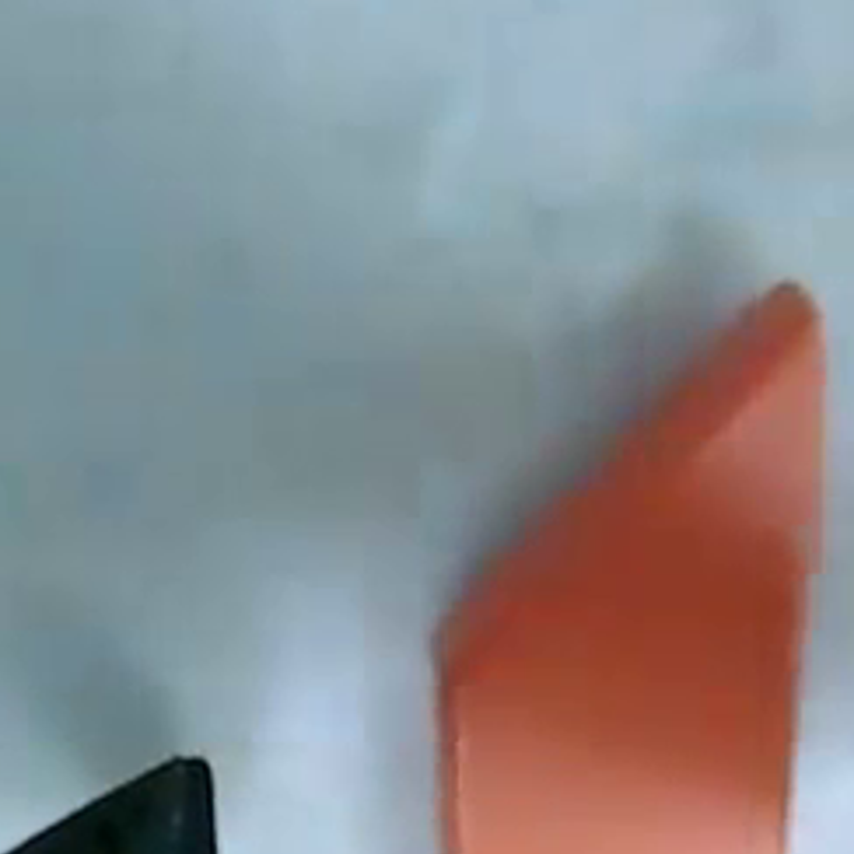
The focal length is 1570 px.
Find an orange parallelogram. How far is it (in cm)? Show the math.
Location: (621, 659)
Edges: (443, 728), (788, 763)
Apparent span = sqrt((788 - 443)^2 + (763 - 728)^2) = 347 px
True span: about 2.6 cm
Depth = focal length * true span / apparent span = 1570 * 2.6 / 347 = 11.8 cm
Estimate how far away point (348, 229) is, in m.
0.107
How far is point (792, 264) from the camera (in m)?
0.108
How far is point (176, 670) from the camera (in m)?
0.118
